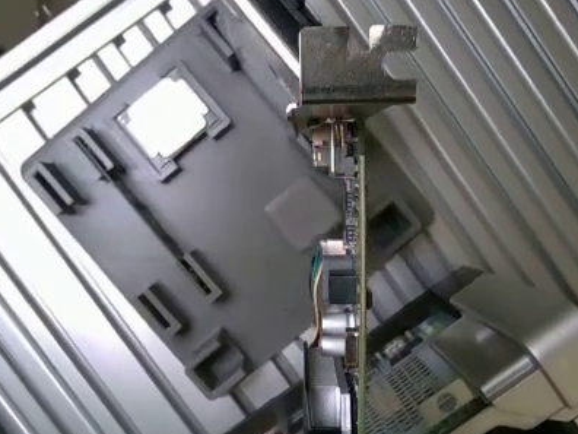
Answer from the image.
the point at 475,129 distance from lens: 42 cm
the point at 523,290 distance from viewpoint: 30 cm
the point at 79,325 depth from viewpoint: 41 cm
